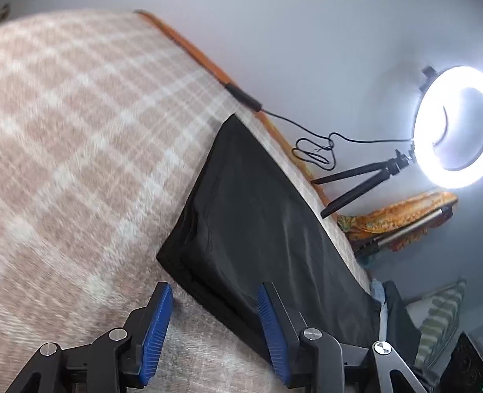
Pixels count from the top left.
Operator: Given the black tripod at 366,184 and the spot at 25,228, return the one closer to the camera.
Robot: The spot at 25,228
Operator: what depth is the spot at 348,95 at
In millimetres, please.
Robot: Roughly 387 millimetres
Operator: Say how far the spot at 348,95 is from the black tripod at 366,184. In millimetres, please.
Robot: Roughly 169 millimetres
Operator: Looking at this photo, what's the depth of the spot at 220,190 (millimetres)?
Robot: Roughly 203 millimetres
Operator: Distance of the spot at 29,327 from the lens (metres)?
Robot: Roughly 0.059 metres
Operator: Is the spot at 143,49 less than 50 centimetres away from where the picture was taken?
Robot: Yes
